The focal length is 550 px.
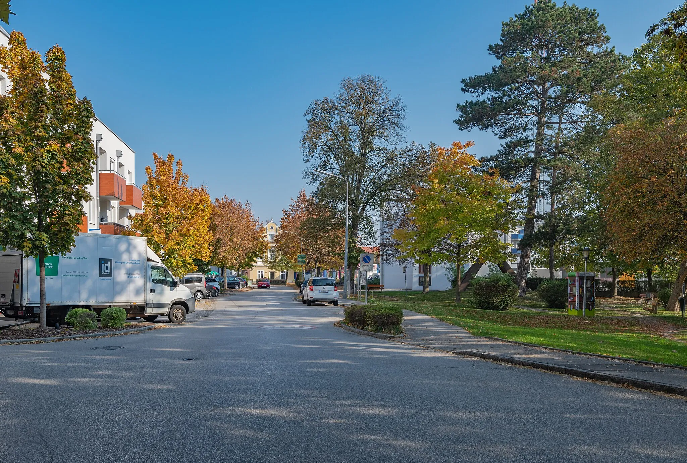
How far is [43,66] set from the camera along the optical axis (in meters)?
16.0

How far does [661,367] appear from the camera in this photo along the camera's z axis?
1016cm

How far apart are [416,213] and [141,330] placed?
21.4 m

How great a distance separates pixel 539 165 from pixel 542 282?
739 cm

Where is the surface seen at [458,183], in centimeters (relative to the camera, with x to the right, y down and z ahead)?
(723, -301, 3475)

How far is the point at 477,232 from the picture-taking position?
34000 mm

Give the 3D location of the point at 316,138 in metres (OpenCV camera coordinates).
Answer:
(-2.03, -7.10, 42.00)

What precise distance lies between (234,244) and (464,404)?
49.9 m

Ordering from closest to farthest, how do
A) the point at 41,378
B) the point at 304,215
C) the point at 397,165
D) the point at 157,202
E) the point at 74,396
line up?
the point at 74,396, the point at 41,378, the point at 157,202, the point at 397,165, the point at 304,215

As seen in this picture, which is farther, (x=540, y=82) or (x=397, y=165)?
(x=397, y=165)

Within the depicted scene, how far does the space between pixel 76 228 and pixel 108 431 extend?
39.9ft

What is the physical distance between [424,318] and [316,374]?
12.9 metres

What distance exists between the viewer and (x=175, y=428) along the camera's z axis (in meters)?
5.72

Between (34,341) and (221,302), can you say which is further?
(221,302)

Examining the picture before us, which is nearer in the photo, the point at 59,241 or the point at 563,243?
the point at 59,241

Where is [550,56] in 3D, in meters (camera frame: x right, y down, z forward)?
(13.24, -11.16, 35.25)

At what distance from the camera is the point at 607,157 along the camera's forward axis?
3097cm

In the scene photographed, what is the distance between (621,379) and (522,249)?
3069 cm

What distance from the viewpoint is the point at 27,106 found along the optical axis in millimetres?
15359

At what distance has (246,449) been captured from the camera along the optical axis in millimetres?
5027

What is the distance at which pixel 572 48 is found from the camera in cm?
3431

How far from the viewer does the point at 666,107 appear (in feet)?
86.3

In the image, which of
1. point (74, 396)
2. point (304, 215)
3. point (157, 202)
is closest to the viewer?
point (74, 396)
